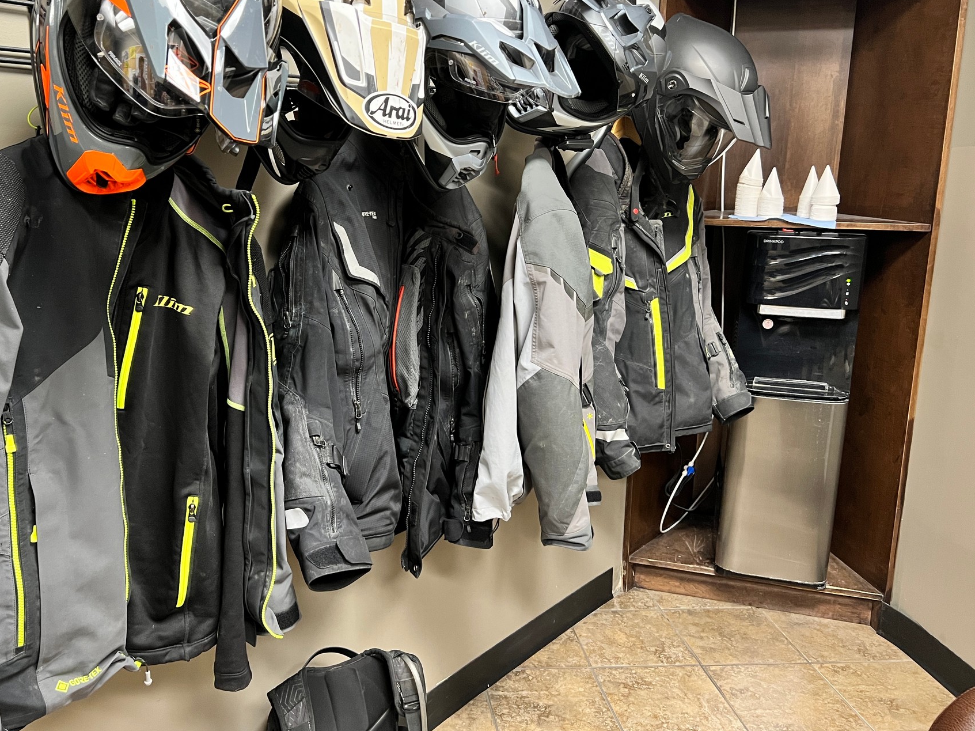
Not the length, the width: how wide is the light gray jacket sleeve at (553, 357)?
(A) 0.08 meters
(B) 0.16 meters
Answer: (B) 0.16 meters
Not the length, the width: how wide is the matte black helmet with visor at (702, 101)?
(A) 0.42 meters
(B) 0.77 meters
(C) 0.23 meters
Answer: (C) 0.23 meters
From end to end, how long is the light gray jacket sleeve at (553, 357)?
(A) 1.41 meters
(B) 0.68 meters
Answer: (B) 0.68 meters
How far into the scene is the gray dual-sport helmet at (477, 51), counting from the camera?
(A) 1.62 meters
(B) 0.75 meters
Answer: (A) 1.62 meters
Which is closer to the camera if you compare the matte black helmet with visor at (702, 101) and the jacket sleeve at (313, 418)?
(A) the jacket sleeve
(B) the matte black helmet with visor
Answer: (A) the jacket sleeve
